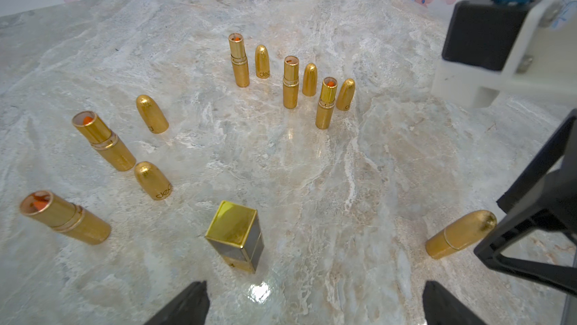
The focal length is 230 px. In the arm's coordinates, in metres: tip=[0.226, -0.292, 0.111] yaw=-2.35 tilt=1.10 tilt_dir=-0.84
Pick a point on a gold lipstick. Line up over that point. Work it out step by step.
Gold lipstick: at (102, 137)
Where the gripper would land: (302, 311)
Error right in the picture ≈ -0.173 m
Error up in the picture ≈ 0.111 m
Picture right, in the arm's axes = (cos(yaw), sin(yaw)) = (cos(-2.35), sin(-2.35)) = (-0.703, -0.711)
Picture up, in the arm's axes = (-sin(yaw), cos(yaw)) = (0.711, -0.703)
Move = error right × picture right + error up × picture up = -0.173 × (-0.703, -0.711) + 0.111 × (0.711, -0.703) = (0.201, 0.045) m
New position = tip + move = (0.226, -0.292) + (0.201, 0.045) = (0.427, -0.247) m
Length of the move = √(0.201² + 0.045²) = 0.206 m
Lined up already (within 0.02 m)? 0.206 ≥ 0.02, so no
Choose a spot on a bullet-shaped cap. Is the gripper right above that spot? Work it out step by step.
Bullet-shaped cap: at (149, 110)
Where the gripper would land: (302, 311)
Error right in the picture ≈ -0.162 m
Error up in the picture ≈ 0.159 m
Picture right, in the arm's axes = (cos(yaw), sin(yaw)) = (cos(-2.35), sin(-2.35)) = (-0.703, -0.711)
Picture up, in the arm's axes = (-sin(yaw), cos(yaw)) = (0.711, -0.703)
Move = error right × picture right + error up × picture up = -0.162 × (-0.703, -0.711) + 0.159 × (0.711, -0.703) = (0.227, 0.003) m
New position = tip + move = (0.226, -0.292) + (0.227, 0.003) = (0.453, -0.289) m
Length of the move = √(0.227² + 0.003²) = 0.227 m
Lined up (within 0.02 m)? 0.227 ≥ 0.02, so no
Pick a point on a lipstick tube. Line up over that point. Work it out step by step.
Lipstick tube: at (237, 51)
Where the gripper would land: (302, 311)
Error right in the picture ≈ -0.086 m
Error up in the picture ≈ 0.241 m
Picture right, in the arm's axes = (cos(yaw), sin(yaw)) = (cos(-2.35), sin(-2.35)) = (-0.703, -0.711)
Picture up, in the arm's axes = (-sin(yaw), cos(yaw)) = (0.711, -0.703)
Move = error right × picture right + error up × picture up = -0.086 × (-0.703, -0.711) + 0.241 × (0.711, -0.703) = (0.232, -0.108) m
New position = tip + move = (0.226, -0.292) + (0.232, -0.108) = (0.458, -0.400) m
Length of the move = √(0.232² + (-0.108)²) = 0.256 m
Lined up already (within 0.02 m)? 0.256 ≥ 0.02, so no
